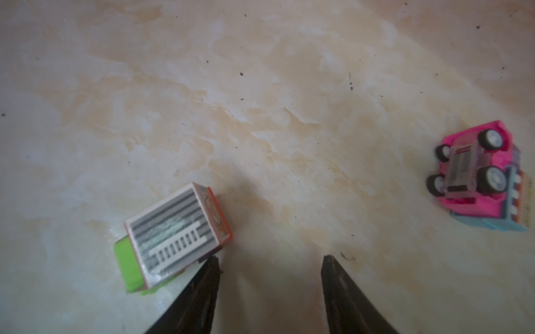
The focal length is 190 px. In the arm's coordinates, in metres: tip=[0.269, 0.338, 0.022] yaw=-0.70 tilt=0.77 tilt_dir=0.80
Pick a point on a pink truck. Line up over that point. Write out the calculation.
Pink truck: pixel (474, 153)
Going straight down, the gripper lands at: (268, 263)
Offset right in the image ≈ 0.113 m
Offset up in the image ≈ 0.056 m
Image right, in the arm's axes = (cos(yaw), sin(yaw)) = (cos(-0.70), sin(-0.70)) = (0.765, -0.644)
Image up, in the arm's axes = (-sin(yaw), cos(yaw)) = (0.644, 0.765)
Move = offset right × image right + offset up × image up = 0.113 × (0.765, -0.644) + 0.056 × (0.644, 0.765) = (0.123, -0.030) m
Goal = tip + move = (0.269, 0.338) + (0.123, -0.030) = (0.392, 0.308) m
Distance to move = √(0.123² + (-0.030)²) = 0.127 m
Lined up already (within 0.02 m)? 0.127 ≥ 0.02, so no
